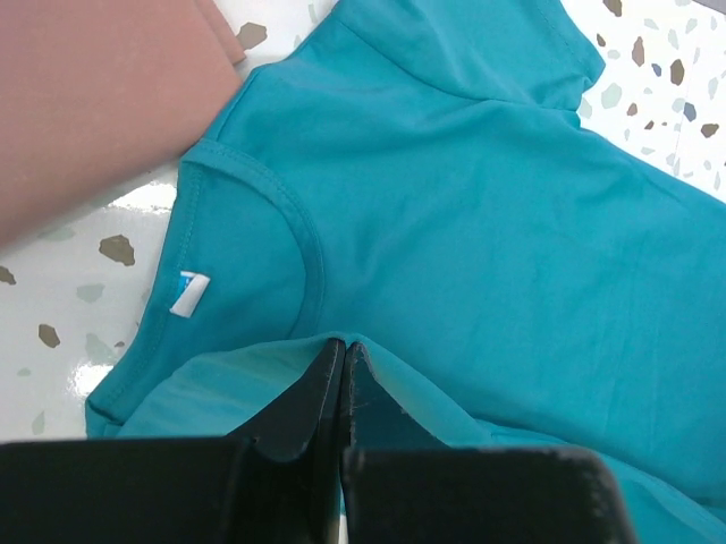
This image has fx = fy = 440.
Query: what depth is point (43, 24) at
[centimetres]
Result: about 19.2 cm
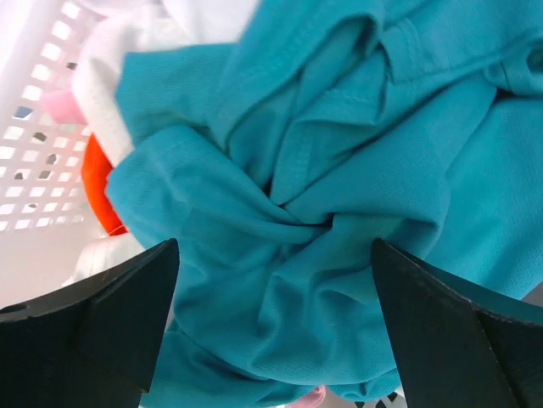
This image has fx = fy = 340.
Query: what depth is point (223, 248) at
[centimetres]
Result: about 14.7 cm
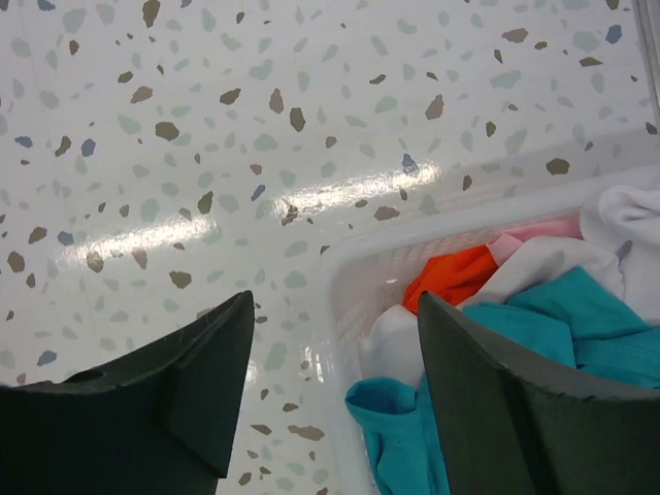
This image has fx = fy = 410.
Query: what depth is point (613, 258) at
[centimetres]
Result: about 23.5 cm
